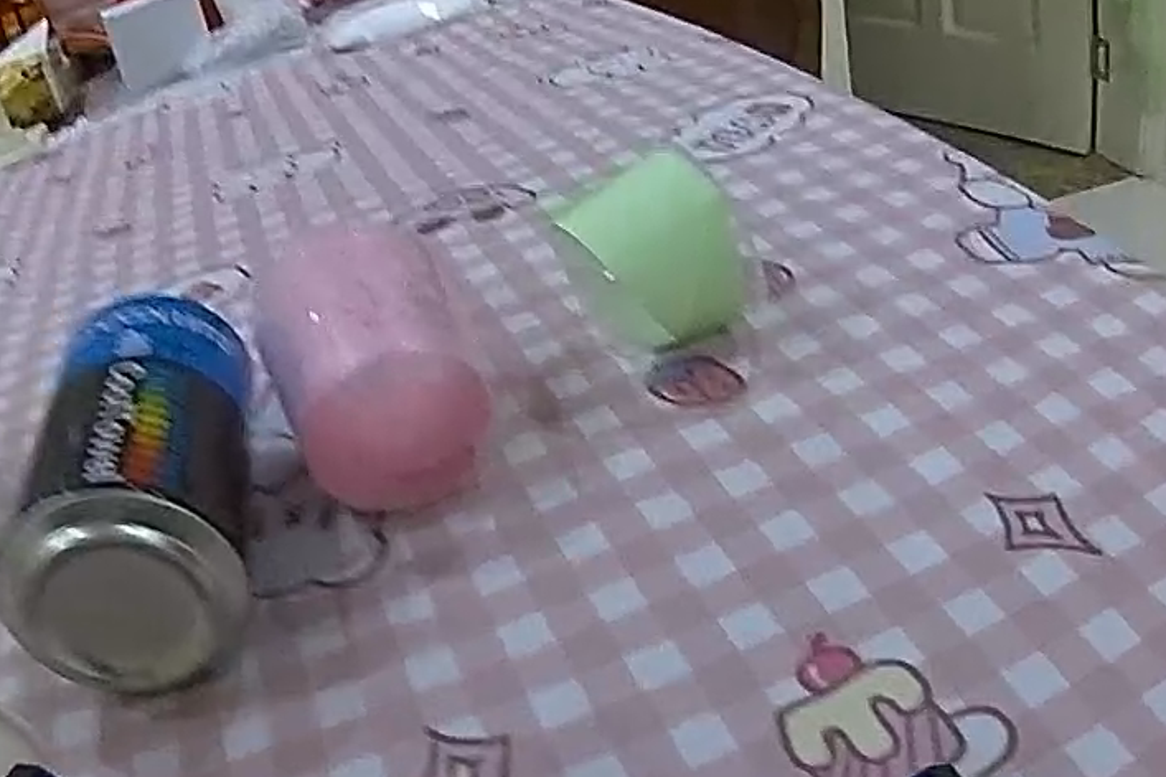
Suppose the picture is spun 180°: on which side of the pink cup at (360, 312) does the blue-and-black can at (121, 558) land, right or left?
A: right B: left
A: right
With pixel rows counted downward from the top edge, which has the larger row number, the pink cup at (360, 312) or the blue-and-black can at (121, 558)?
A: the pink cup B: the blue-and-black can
B: the blue-and-black can
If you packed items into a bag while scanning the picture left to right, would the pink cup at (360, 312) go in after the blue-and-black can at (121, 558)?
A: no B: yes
B: yes
